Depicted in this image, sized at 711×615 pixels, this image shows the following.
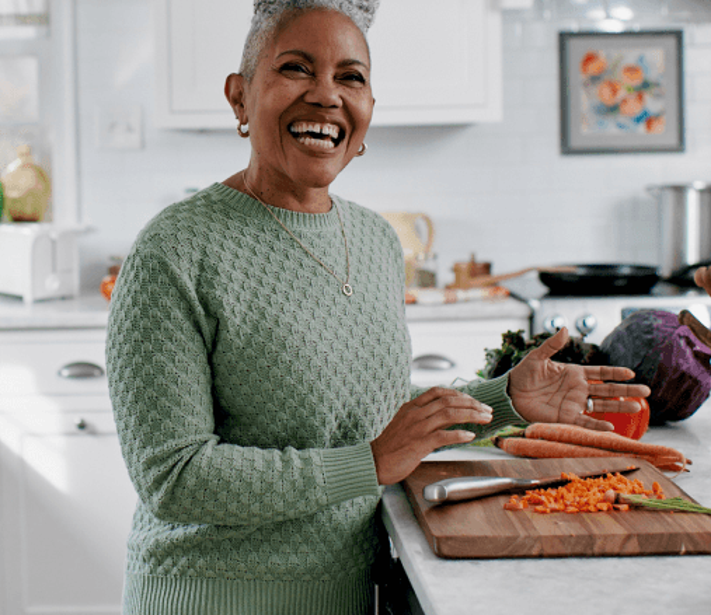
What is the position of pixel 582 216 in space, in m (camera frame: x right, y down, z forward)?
(0.86, -0.34, 3.79)

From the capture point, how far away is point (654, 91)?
3.75m

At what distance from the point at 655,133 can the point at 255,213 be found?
9.21 feet

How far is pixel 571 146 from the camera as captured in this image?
376 cm

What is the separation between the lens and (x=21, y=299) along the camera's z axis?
127 inches

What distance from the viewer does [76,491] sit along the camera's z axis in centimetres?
292

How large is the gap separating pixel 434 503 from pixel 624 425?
44cm

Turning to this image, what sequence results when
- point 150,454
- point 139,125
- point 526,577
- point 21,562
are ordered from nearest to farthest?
point 526,577
point 150,454
point 21,562
point 139,125

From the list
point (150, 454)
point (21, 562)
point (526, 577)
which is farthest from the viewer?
point (21, 562)

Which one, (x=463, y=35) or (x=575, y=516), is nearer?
(x=575, y=516)

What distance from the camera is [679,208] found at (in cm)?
356

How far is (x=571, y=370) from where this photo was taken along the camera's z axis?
1385 millimetres

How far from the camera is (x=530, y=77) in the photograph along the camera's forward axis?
12.3 feet

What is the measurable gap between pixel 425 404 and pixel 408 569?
0.65ft

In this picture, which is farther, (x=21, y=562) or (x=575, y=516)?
(x=21, y=562)

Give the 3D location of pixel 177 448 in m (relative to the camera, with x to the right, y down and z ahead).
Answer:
(-0.20, 0.16, 1.10)

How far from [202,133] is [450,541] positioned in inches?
114

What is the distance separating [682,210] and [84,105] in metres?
2.19

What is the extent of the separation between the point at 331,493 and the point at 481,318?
6.37ft

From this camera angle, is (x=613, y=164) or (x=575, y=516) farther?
(x=613, y=164)

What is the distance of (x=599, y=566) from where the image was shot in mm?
952

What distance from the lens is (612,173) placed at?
3788mm

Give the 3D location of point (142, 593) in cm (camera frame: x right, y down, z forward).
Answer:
(-27, 36, 125)
